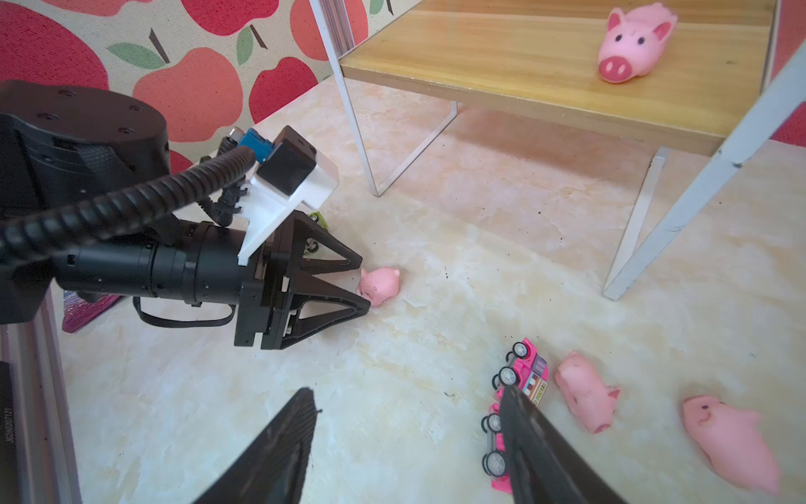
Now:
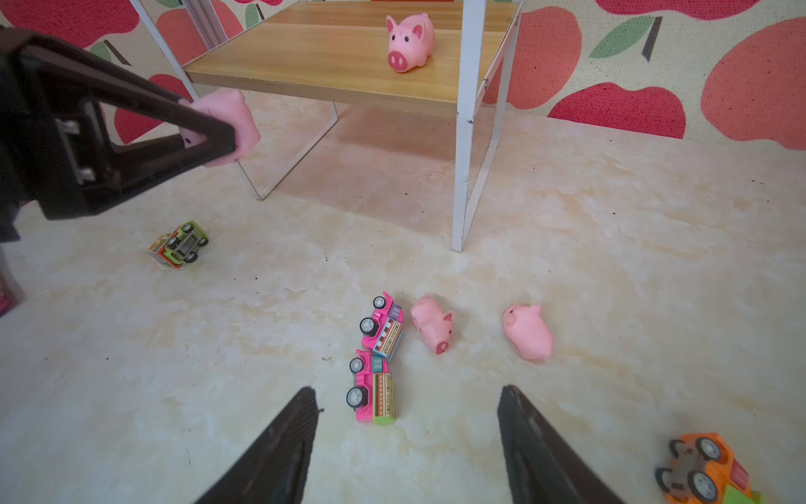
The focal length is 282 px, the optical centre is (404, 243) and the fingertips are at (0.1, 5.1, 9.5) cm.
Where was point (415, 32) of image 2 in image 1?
[656, 32]
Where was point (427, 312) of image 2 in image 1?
[585, 379]
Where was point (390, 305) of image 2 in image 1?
[534, 357]
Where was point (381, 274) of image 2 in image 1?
[511, 308]
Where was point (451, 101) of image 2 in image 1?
[711, 133]
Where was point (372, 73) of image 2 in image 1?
[564, 80]
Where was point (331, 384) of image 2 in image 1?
[456, 427]
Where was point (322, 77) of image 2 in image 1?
[500, 81]
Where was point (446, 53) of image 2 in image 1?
[676, 58]
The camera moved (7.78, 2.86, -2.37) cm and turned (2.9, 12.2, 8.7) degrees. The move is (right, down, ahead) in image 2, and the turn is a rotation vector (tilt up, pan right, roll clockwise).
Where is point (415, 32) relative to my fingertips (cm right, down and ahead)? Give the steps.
In image 1: (656, 32)
Lens distortion: small
Corrected for the turn = (656, 32) rotated by (-2.9, -12.2, -8.7) degrees = (532, 53)
Disparity in x = 532 - 415 = 117 px
Pixels from centre = 532 - 404 = 128 px
Depth = (focal length * move right - pixels from centre * move ahead) / disparity = (282 * 7.78 - 128 * (-2.37)) / 117 = (2193.96 - (-303.36)) / 117 = 2497.32 / 117 = 21.3 cm
Right of the camera: about 0.8 cm
Down from the camera: about -14.8 cm
Offset = (right, down, depth) - fingertips = (0.8, -14.8, 21.3) - (0.1, 5.1, 9.5) = (0.7, -19.9, 11.8) cm
Is that point where the fingertips would close? no
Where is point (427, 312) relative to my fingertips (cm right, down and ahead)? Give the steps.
In image 1: (585, 379)
Lens distortion: small
Corrected for the turn = (585, 379) rotated by (-2.9, -12.2, -8.7) degrees = (530, 358)
Disparity in x = 530 - 427 = 103 px
Pixels from centre = 530 - 404 = 126 px
Depth = (focal length * move right - pixels from centre * move ahead) / disparity = (282 * 7.78 - 126 * (-2.37)) / 103 = (2193.96 - (-298.62)) / 103 = 2492.58 / 103 = 24.2 cm
Right of the camera: about 2.0 cm
Down from the camera: about 5.5 cm
Offset = (right, down, depth) - fingertips = (2.0, 5.5, 24.2) - (0.1, 5.1, 9.5) = (1.9, 0.4, 14.7) cm
Is that point where the fingertips would close? no
